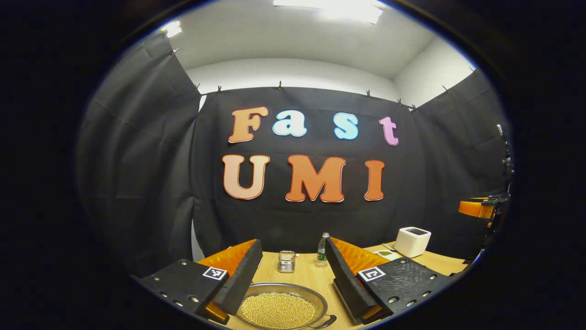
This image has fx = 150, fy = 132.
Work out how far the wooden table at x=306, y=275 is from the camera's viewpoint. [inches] Looks like 19.4 inches.
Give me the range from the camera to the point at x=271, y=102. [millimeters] Around 963 millimeters.
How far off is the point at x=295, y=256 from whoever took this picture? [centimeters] 54.5 centimeters, roughly.
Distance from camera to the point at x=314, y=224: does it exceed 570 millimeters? Yes.
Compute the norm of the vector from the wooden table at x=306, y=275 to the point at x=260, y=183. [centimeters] Straight line: 65.4 centimeters.
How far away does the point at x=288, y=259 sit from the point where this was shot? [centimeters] 55.0 centimeters.
